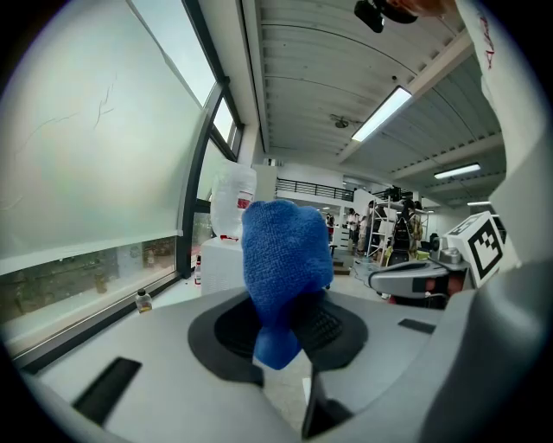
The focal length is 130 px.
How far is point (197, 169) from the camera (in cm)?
100.9
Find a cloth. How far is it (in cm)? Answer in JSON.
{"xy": [285, 237], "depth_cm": 8.6}
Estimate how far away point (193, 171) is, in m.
0.991
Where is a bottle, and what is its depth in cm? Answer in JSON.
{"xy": [235, 182], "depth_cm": 67.9}
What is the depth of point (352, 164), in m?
3.236
